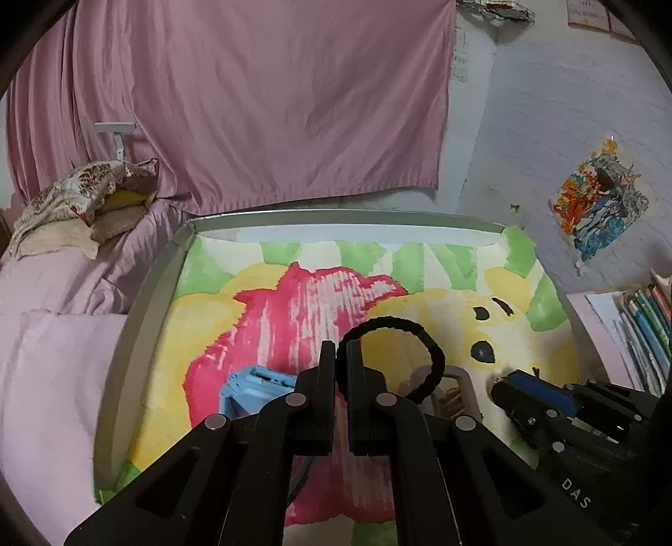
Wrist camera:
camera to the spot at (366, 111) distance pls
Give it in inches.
33.4 in
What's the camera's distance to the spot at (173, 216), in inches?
35.8 in
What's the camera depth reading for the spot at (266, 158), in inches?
37.3 in
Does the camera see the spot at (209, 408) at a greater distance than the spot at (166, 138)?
nope
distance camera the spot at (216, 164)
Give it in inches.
35.9 in
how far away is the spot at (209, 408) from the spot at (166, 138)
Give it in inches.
43.2 in
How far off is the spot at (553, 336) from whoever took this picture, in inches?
6.8 in
